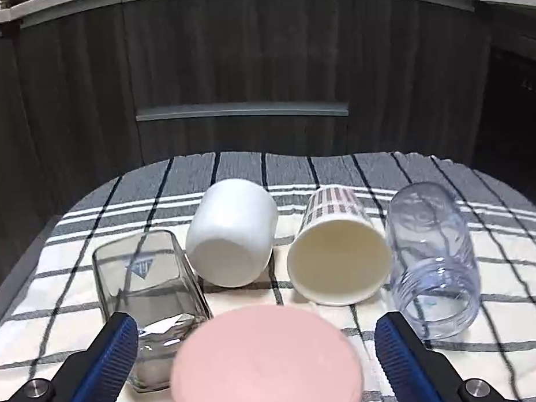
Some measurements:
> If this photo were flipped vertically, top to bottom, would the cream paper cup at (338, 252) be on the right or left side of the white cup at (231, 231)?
right
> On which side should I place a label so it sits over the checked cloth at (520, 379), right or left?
right
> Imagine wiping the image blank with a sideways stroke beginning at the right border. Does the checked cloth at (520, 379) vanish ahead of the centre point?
yes
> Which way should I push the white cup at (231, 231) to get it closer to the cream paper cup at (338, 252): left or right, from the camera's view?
right
